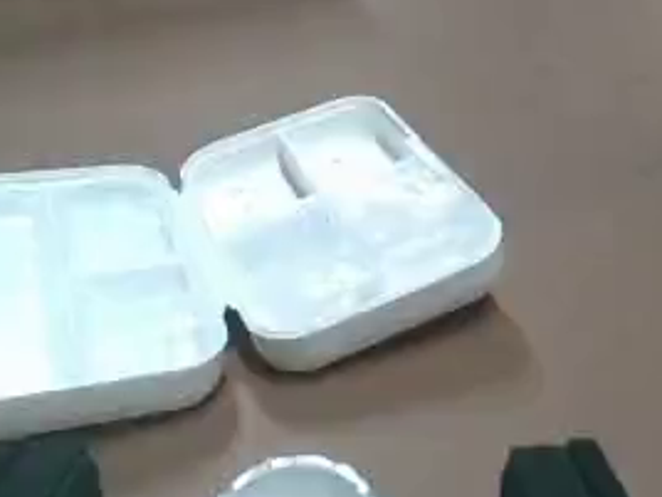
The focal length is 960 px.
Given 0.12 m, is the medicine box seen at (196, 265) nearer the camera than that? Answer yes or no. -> no
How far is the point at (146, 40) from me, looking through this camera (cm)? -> 45.6
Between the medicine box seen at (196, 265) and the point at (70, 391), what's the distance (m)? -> 0.060
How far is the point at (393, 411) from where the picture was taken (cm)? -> 24.3
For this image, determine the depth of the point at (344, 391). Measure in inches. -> 9.8
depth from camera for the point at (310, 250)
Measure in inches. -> 10.8
